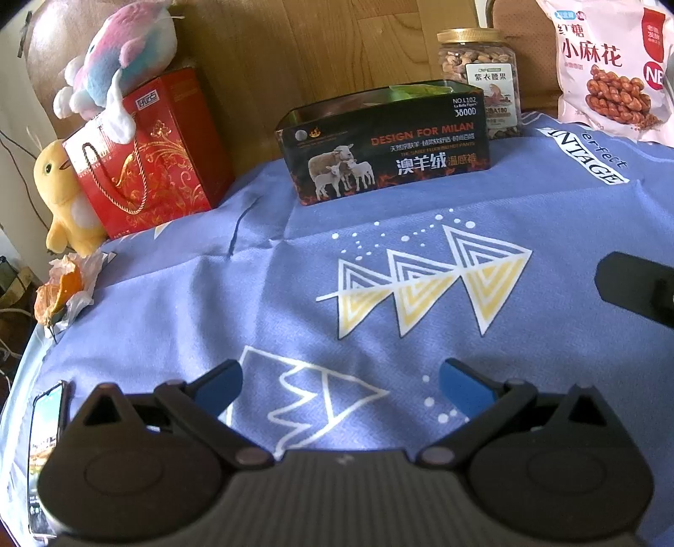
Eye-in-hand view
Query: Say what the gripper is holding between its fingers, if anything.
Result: The gripper is holding nothing; its fingers are apart and empty.
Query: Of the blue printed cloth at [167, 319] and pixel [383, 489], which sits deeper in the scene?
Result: blue printed cloth at [167, 319]
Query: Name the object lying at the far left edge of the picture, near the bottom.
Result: It is a smartphone with its screen lit.
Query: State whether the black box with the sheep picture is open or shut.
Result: Open at the top
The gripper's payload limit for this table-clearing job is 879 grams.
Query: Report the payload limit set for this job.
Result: The payload limit is 879 grams.
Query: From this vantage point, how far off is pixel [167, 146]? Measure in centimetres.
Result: 30.9
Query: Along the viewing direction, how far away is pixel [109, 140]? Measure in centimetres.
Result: 28.8
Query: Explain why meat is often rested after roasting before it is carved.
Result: Resting lets the juices settle back into the meat, so less is lost when it is cut.
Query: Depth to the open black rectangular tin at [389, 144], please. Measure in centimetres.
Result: 26.5
